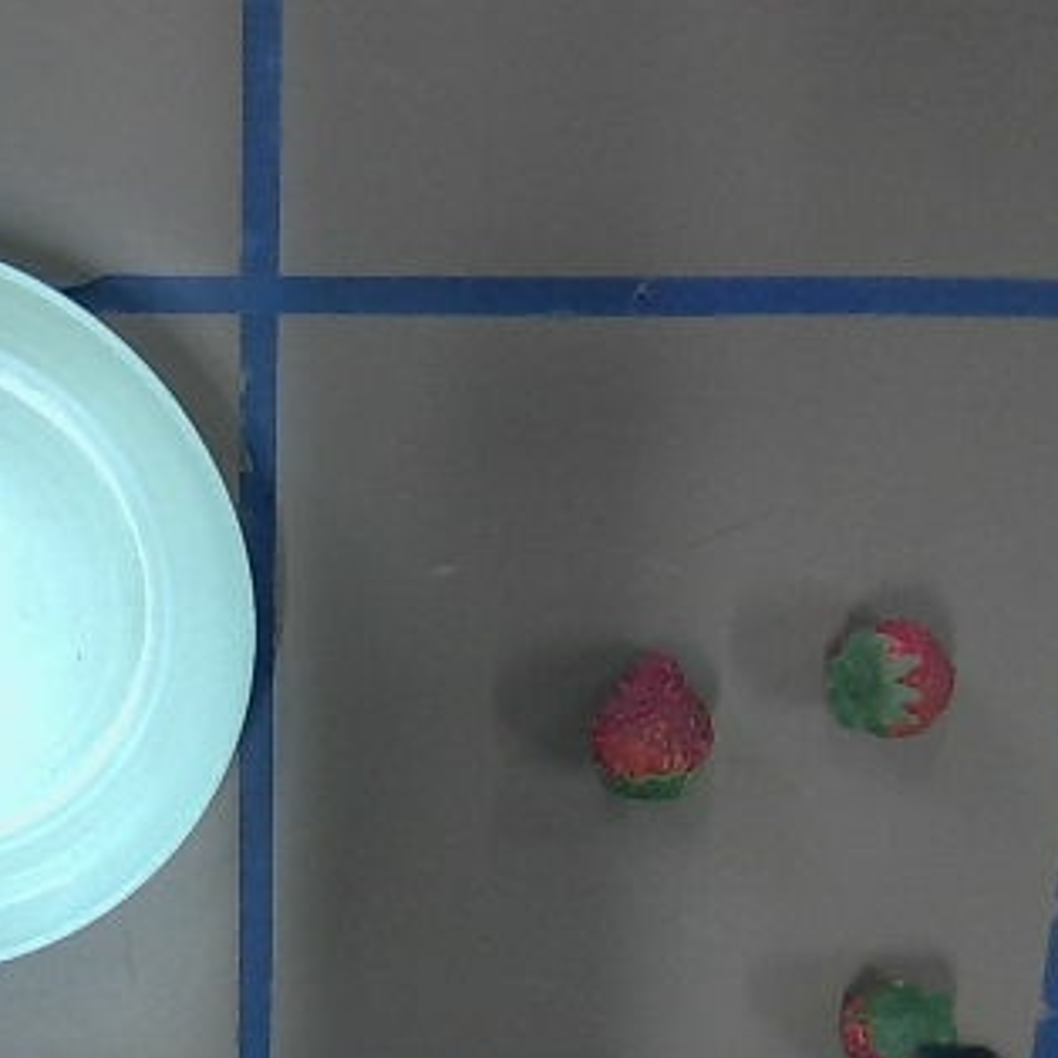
**What's the grasp width for the strawberry at column 655, row 732 (m)? No need to be exact. Digits only.**
0.03

**Please tell me the depth of the strawberry at column 655, row 732 as seen from the camera. Answer in m. No need to be exact. Digits only.**
0.42

